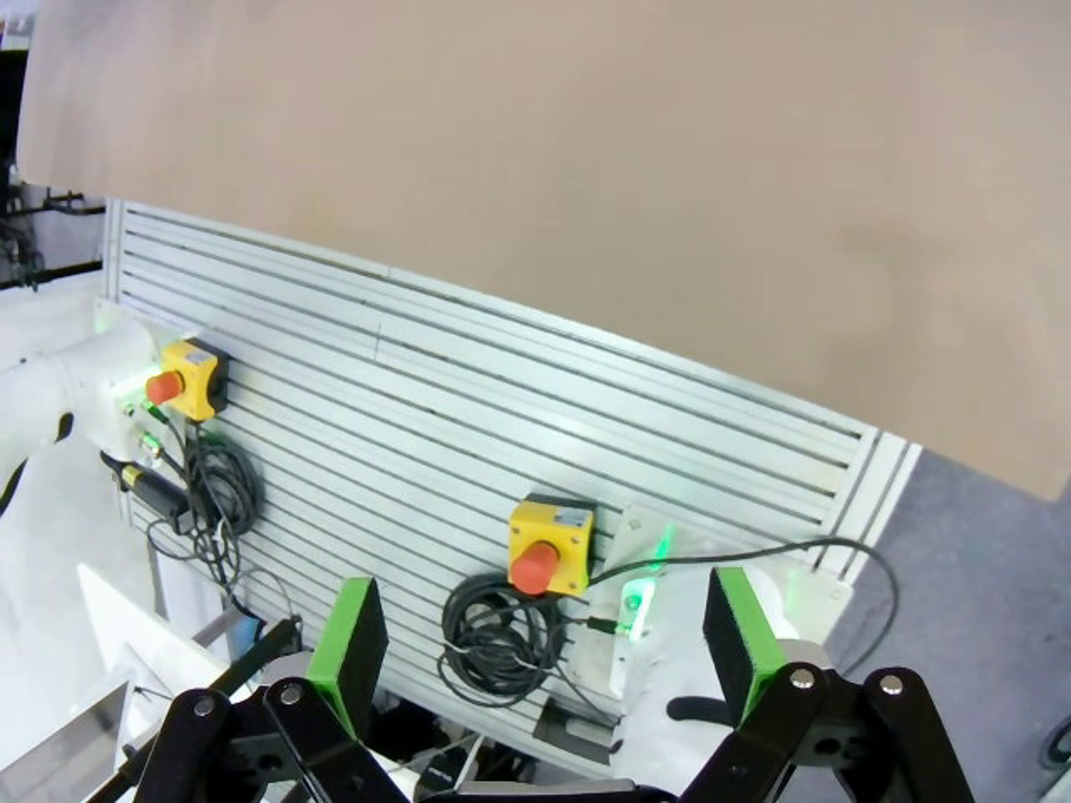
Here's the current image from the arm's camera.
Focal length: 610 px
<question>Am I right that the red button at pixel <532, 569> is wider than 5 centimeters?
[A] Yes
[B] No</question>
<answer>[B] No</answer>
